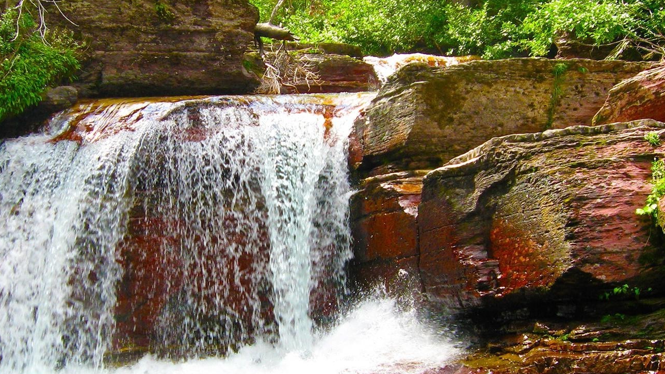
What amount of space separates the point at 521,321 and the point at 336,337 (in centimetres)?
270

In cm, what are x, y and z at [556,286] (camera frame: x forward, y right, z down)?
(664, 223, 99)

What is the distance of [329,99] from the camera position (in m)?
11.8

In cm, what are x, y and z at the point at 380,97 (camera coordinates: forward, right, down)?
(1012, 75, -141)

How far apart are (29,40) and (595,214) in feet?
35.8

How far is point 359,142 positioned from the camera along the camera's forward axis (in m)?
10.2

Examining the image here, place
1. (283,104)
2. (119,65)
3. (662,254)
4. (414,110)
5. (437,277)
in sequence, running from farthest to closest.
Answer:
(119,65) > (283,104) > (414,110) > (437,277) > (662,254)

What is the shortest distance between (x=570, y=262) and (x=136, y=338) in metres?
6.05

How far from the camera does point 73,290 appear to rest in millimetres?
9326

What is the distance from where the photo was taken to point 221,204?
9.91 metres

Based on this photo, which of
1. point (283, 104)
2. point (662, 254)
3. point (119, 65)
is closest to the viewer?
point (662, 254)

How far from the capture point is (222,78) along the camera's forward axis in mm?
13973

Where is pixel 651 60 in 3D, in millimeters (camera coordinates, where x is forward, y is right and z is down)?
(12831, 6095, -2443)

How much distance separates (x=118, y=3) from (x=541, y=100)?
9152 millimetres

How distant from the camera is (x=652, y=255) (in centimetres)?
632

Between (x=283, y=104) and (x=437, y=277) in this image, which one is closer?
(x=437, y=277)

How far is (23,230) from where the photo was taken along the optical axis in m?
9.94

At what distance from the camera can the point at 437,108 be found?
9477 mm

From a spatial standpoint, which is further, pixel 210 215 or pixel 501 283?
pixel 210 215

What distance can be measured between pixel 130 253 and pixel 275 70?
6.19 metres

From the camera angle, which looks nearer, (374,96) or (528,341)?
(528,341)

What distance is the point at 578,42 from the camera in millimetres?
13504

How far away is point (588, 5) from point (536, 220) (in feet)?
26.4
